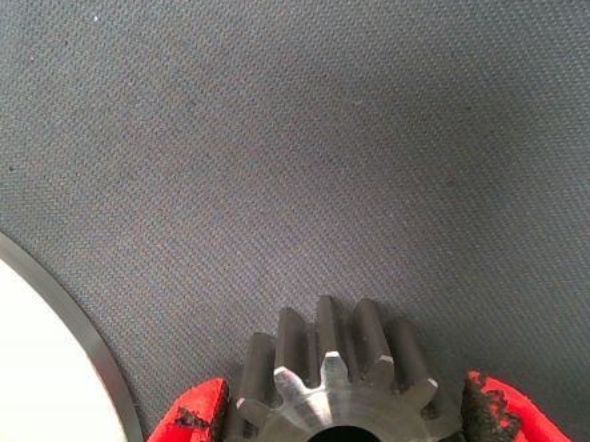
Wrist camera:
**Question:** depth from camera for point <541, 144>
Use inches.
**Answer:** It's about 3.8 in away.

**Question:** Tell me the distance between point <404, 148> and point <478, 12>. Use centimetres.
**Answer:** It comes to 2.7 cm.

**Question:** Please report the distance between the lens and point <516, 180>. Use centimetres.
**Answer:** It's roughly 9.7 cm from the lens.

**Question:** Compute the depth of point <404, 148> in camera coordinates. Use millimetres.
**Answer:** Roughly 96 mm.

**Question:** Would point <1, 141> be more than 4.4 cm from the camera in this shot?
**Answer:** Yes

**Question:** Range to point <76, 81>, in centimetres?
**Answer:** 9.5 cm, roughly.

